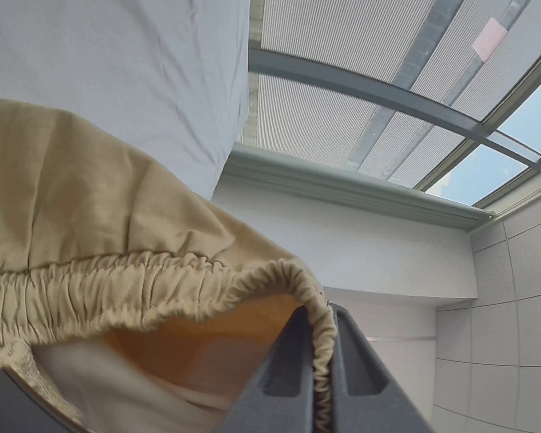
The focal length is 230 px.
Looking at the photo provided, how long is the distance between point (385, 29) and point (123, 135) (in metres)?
1.231

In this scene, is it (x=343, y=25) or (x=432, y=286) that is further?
(x=432, y=286)

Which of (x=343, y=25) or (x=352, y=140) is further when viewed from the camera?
(x=352, y=140)

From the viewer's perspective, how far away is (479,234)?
1.932m

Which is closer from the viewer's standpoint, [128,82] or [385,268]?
[128,82]

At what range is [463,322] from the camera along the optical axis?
193.7 centimetres

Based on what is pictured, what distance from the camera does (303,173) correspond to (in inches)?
69.49

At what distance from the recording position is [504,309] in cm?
142.7

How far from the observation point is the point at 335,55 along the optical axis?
1060 millimetres

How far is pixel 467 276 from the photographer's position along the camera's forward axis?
1893 millimetres

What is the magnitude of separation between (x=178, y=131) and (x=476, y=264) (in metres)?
2.931

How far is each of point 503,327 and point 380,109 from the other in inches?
91.72

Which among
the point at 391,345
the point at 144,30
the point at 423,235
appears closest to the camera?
the point at 144,30

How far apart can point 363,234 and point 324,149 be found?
0.881 meters

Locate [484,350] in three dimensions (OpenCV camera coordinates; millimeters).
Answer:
(2048, 1465, 1544)

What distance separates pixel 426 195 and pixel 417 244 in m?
0.552

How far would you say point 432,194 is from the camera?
6.240 ft

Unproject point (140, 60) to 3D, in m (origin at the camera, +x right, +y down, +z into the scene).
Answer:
(-0.289, -0.310, 0.395)

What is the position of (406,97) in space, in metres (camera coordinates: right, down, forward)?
(0.793, -0.702, 1.095)

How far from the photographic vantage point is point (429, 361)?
86.38 inches

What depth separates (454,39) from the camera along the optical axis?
0.725m

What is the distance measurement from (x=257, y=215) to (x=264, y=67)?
1199mm

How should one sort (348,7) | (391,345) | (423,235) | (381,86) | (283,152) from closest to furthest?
(348,7), (381,86), (283,152), (423,235), (391,345)
